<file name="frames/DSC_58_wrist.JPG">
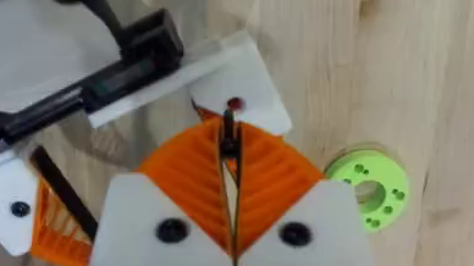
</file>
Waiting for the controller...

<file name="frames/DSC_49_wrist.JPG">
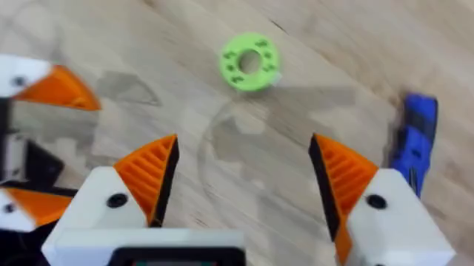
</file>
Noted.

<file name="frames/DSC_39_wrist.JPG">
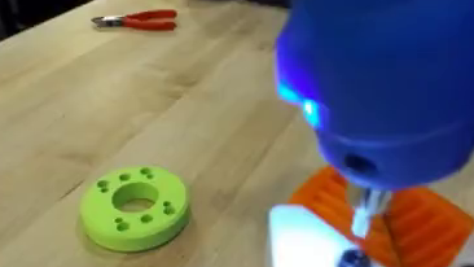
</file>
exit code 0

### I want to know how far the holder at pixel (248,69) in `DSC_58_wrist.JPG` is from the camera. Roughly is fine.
0.22 m

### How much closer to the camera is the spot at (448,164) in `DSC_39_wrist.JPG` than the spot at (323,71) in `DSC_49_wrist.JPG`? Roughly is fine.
0.33 m

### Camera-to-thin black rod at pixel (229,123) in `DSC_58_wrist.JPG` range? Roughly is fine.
0.19 m

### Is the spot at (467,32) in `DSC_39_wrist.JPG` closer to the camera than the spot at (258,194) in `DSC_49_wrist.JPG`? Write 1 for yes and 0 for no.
1

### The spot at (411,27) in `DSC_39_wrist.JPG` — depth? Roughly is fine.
0.08 m

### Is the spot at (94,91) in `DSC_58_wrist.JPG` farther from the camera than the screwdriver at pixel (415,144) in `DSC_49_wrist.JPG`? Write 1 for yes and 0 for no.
0

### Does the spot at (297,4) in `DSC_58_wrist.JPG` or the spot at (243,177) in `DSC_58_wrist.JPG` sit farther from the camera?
the spot at (297,4) in `DSC_58_wrist.JPG`

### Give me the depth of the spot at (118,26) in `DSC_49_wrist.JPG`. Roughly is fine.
0.43 m

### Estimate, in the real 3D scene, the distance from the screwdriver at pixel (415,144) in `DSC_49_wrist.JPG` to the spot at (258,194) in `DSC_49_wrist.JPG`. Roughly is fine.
0.25 m

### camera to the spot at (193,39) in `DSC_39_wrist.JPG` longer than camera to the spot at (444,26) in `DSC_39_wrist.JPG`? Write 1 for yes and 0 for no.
1

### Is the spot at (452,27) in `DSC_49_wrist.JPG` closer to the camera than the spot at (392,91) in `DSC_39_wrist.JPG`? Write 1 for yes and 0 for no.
0

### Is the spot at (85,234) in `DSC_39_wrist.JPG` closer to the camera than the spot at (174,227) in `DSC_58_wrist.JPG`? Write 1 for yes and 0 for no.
0

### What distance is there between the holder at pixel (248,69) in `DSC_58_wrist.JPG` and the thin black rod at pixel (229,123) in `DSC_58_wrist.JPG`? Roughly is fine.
0.04 m

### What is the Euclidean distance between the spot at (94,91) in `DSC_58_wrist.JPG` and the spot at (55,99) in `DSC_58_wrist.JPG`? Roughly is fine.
0.02 m

